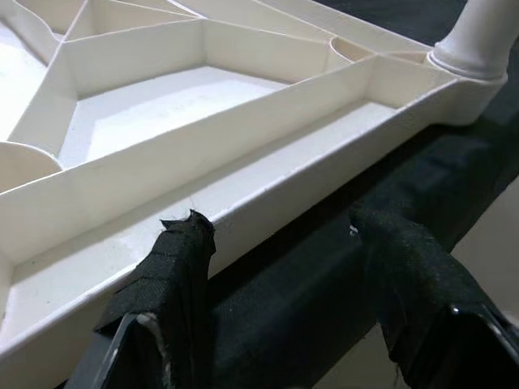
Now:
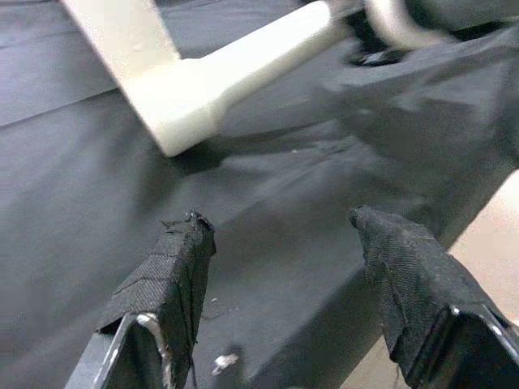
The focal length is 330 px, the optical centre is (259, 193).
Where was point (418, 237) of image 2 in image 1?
on the gripper
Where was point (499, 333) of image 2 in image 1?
on the gripper
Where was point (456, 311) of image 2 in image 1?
on the gripper
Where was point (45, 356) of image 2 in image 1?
hidden
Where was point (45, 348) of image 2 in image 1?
hidden
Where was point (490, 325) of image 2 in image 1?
on the gripper
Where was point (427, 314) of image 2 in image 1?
on the gripper
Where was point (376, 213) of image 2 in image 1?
on the gripper
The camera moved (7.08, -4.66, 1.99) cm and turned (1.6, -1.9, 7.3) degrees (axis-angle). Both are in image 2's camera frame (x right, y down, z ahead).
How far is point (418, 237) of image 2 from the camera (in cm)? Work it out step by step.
Same point in image 1: it moves with the camera, so can't triangulate
Depth by eye: about 7.9 cm
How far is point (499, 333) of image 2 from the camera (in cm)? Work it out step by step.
Same point in image 1: it moves with the camera, so can't triangulate
Depth by eye: about 5.6 cm
